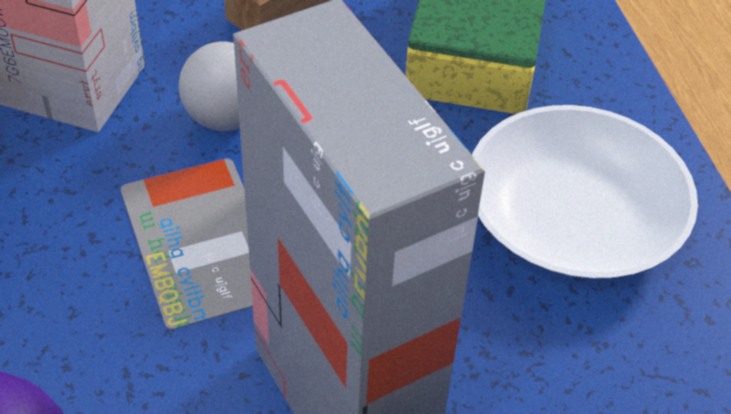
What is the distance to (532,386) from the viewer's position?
18.58 inches

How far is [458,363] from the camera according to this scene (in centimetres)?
47.8

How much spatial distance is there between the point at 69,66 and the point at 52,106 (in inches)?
1.34

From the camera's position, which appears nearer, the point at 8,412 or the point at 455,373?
the point at 8,412

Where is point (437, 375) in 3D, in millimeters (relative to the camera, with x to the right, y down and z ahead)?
(24, 57, 388)

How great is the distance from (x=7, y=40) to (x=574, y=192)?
0.891ft

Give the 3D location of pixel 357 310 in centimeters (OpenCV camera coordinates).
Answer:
(-0.2, 3.1, 33.9)

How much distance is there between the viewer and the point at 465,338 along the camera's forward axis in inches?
19.15

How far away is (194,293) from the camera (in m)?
0.496

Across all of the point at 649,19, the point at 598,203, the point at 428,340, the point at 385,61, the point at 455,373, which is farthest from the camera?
the point at 649,19

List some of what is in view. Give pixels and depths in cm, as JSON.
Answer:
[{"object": "bowl", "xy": [584, 191], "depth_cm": 53.7}]

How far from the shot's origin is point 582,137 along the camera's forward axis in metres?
0.552

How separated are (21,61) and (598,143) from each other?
0.275 meters

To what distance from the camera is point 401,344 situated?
1.180 feet

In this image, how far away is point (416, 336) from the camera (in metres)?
0.361

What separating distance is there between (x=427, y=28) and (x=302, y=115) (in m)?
0.244

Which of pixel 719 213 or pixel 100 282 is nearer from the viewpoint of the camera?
pixel 100 282

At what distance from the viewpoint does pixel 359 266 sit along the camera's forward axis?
0.322 m
